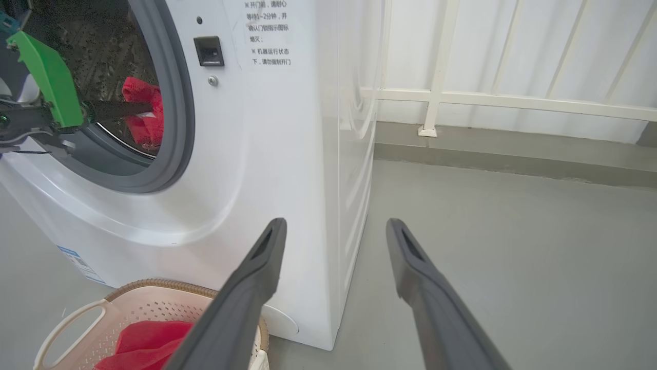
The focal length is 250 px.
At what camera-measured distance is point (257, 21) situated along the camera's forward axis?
0.17 metres

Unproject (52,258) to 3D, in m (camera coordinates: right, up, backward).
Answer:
(-0.786, -0.148, -0.687)

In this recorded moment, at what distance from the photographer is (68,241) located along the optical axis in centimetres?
48.3

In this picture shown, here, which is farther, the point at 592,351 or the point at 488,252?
the point at 488,252

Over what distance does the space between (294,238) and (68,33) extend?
23.05 inches

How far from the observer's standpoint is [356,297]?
55.7cm

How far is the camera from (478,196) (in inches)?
33.77

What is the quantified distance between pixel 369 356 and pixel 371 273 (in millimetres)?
190

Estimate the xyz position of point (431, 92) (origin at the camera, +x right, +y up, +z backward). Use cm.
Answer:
(41.7, 45.5, -99.3)

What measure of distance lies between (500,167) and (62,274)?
1452 millimetres

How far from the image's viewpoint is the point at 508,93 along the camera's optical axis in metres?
0.99

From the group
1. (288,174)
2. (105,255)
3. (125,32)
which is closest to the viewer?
(288,174)

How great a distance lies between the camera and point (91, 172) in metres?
0.35

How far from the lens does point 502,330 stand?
49.0 centimetres

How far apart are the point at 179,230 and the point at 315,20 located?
1.094 feet

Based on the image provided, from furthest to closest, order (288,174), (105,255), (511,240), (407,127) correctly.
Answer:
(407,127), (511,240), (105,255), (288,174)

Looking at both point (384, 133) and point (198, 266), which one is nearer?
point (198, 266)

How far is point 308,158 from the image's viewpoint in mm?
221

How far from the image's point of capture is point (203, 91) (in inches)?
9.11

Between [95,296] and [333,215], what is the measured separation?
0.66 meters

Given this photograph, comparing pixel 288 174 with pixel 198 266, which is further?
pixel 198 266

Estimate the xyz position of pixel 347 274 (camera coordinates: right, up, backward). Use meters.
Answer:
(0.041, -0.138, -0.507)

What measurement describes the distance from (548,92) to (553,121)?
19.9 cm
